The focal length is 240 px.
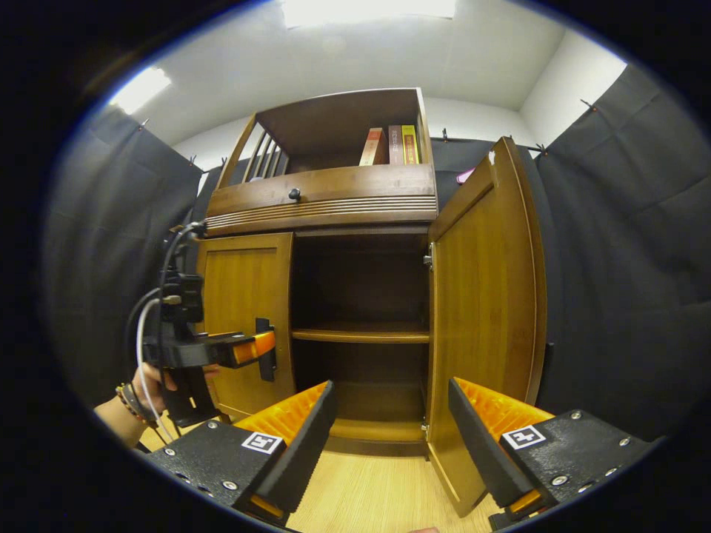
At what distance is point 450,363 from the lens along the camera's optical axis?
10.76 inches

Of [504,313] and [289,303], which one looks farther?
[289,303]

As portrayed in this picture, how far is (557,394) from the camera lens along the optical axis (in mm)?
609

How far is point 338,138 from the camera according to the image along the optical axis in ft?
2.745

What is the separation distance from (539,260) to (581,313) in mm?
995

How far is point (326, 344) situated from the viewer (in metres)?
0.764

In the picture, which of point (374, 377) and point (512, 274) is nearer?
point (512, 274)

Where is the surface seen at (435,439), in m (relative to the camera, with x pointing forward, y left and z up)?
(0.295, -0.129, -0.351)

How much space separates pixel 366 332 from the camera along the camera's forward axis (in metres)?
0.455

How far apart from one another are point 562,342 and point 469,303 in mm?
951

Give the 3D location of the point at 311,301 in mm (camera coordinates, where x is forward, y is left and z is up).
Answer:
(789, 152, -135)

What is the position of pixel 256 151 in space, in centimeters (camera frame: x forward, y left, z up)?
(71.6, 37.5, 47.4)

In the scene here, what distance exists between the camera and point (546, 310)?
0.108m

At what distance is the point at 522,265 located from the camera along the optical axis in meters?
0.126

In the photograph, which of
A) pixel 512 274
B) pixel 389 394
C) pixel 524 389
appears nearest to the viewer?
pixel 524 389

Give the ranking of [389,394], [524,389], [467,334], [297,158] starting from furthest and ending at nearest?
[297,158] → [389,394] → [467,334] → [524,389]

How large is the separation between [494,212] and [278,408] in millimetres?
216

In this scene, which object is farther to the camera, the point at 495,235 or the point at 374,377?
the point at 374,377

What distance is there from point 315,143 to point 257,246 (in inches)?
26.52

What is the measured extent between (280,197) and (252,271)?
0.629 ft

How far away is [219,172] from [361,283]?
130.2 centimetres

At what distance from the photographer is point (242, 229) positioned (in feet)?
1.613

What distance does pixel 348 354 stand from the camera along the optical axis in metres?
0.743
